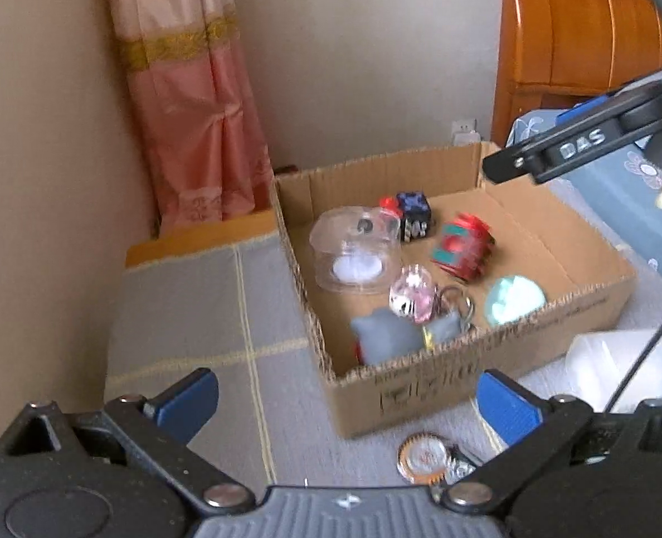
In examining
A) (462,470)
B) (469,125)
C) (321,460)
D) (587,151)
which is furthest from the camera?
(469,125)

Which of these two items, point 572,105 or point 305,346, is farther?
point 572,105

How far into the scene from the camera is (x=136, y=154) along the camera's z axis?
0.730 metres

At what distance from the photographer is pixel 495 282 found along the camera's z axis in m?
0.356

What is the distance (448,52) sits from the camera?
1.038 m

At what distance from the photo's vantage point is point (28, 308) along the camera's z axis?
309mm

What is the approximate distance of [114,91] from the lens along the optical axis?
2.032 feet

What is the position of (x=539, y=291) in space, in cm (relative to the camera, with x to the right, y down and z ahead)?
(16.9, 1.8, 30.7)

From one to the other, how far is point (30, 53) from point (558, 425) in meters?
0.545

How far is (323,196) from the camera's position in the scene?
16.97 inches

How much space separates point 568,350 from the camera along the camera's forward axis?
0.959 feet

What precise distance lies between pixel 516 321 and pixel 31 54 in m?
0.542

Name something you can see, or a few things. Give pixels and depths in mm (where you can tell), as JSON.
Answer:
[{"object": "cardboard box", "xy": [470, 386]}, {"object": "bottle cap", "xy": [423, 458], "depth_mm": 248}, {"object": "bedspread", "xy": [197, 324], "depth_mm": 361}]

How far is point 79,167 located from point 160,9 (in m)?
0.302

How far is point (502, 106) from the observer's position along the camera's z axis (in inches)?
40.37

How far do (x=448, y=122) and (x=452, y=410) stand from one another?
109.4 centimetres

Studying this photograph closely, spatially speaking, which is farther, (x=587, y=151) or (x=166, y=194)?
(x=166, y=194)

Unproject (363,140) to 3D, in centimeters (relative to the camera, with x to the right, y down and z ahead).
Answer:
(9.1, -37.3, 116.8)
